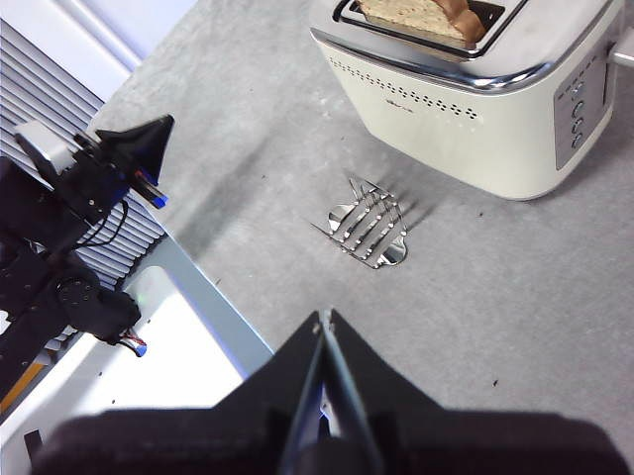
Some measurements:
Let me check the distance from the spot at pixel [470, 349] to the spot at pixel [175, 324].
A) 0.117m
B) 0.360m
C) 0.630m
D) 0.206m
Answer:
B)
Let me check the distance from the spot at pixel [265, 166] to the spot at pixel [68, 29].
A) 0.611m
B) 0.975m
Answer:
B)
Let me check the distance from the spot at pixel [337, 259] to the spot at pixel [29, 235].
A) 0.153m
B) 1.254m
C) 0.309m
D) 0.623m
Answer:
C)
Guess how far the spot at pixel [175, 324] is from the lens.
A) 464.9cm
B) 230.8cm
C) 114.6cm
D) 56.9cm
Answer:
D)
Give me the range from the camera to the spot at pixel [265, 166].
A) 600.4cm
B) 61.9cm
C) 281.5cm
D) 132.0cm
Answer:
B)
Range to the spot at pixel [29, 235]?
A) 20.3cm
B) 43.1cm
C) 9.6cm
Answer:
B)
